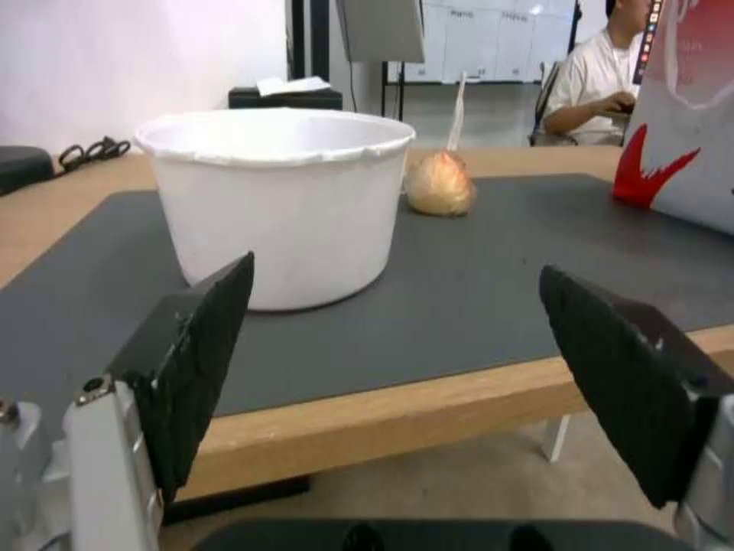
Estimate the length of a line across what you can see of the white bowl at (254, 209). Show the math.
Physical span ~ 18.2 cm
Edges: (164, 209), (396, 209)
Span in the image = 396 - 164 = 232 px
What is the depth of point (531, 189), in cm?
60.4
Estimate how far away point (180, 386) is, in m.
0.09
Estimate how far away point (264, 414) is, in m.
0.21
